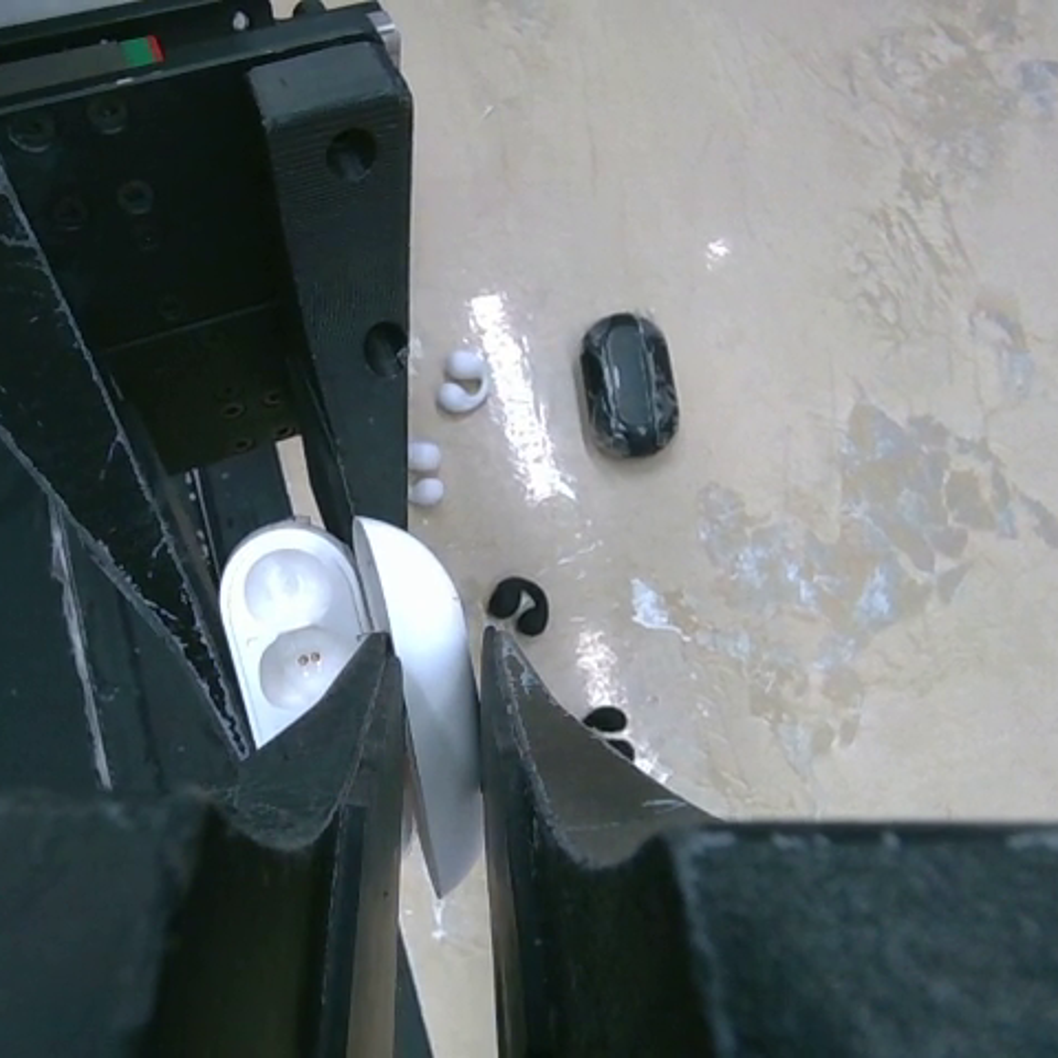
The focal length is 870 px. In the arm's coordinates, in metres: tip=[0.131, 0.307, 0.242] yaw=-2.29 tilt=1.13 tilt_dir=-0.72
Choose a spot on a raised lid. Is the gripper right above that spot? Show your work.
Raised lid: pixel (435, 728)
Going straight down, the gripper lands at: (443, 646)
Error right in the picture ≈ -0.001 m
Error up in the picture ≈ -0.014 m
Picture right, in the arm's axes = (cos(yaw), sin(yaw)) = (cos(-2.29), sin(-2.29)) = (-0.659, -0.752)
Picture up, in the arm's axes = (-sin(yaw), cos(yaw)) = (0.752, -0.659)
Move = error right × picture right + error up × picture up = -0.001 × (-0.659, -0.752) + (-0.014) × (0.752, -0.659) = (-0.010, 0.010) m
Goal = tip + move = (0.131, 0.307) + (-0.010, 0.010) = (0.121, 0.317) m
Distance to move = √((-0.010)² + 0.010²) = 0.014 m
Lined up (within 0.02 m)? 0.014 < 0.02, so yes
